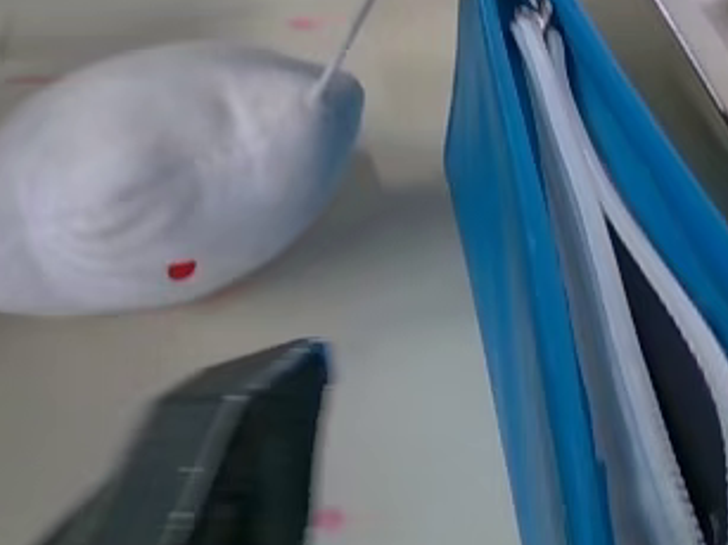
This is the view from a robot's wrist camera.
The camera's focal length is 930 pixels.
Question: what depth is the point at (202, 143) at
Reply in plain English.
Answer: The point at (202, 143) has a depth from the camera of 199 millimetres.

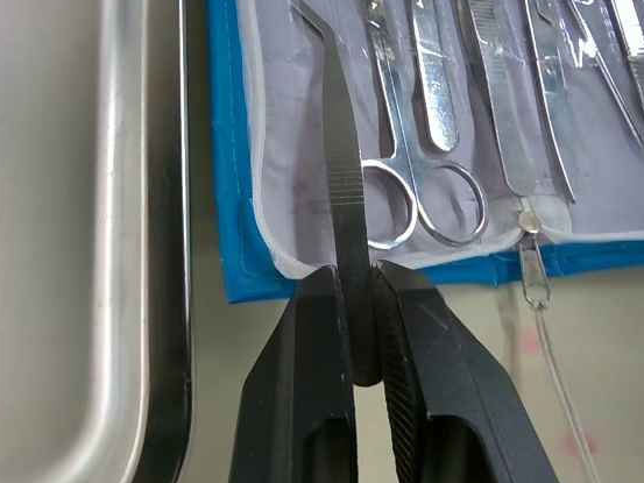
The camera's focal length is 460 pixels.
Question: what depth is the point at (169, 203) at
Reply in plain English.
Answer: The point at (169, 203) has a depth from the camera of 128 millimetres.

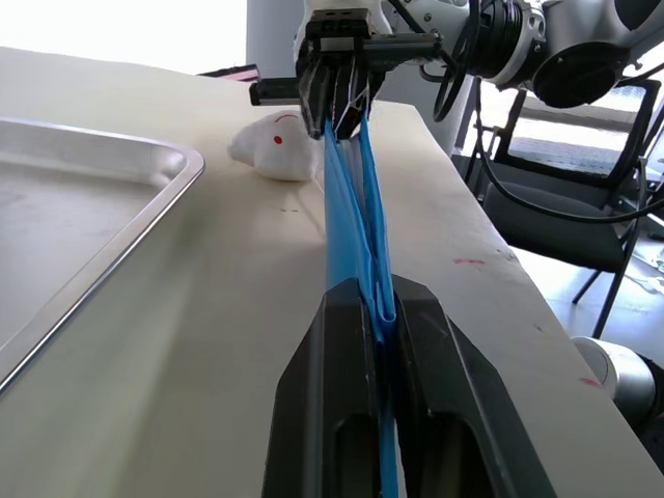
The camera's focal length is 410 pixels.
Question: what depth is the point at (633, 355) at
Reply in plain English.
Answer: The point at (633, 355) has a depth from the camera of 352 millimetres.

